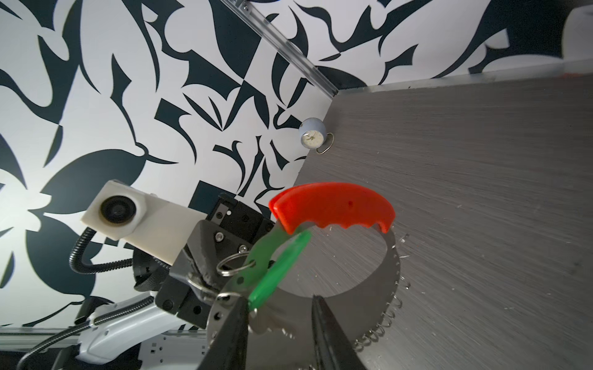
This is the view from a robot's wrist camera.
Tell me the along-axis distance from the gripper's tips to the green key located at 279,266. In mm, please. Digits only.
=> 19
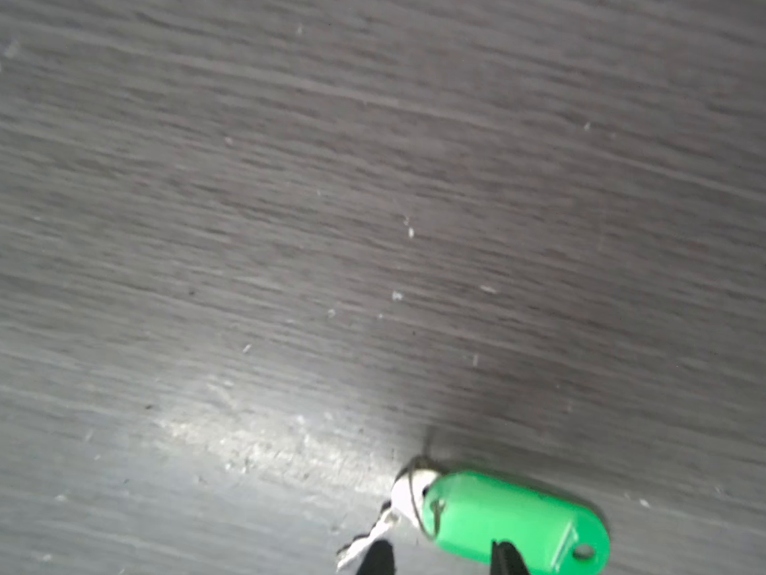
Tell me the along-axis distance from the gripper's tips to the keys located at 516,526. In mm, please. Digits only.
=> 16
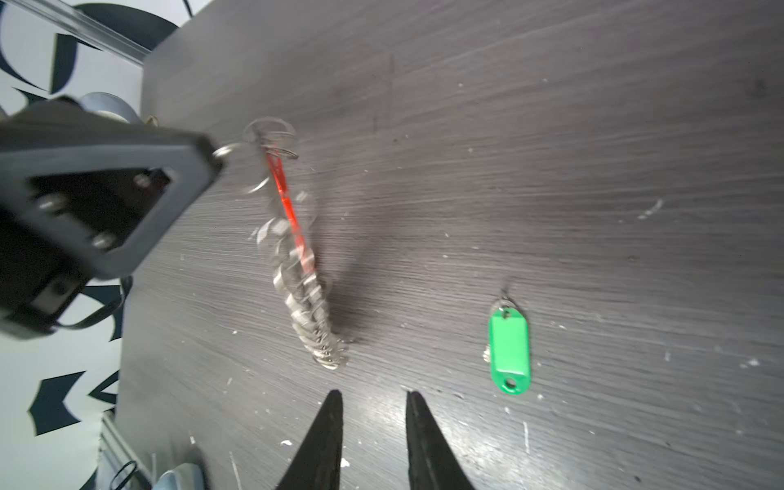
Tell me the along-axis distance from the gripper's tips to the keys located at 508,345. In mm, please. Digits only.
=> 63
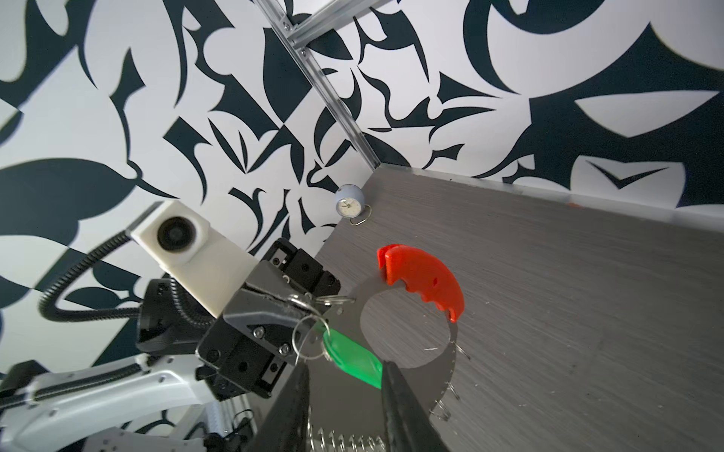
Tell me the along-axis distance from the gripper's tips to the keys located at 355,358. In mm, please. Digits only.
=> 18
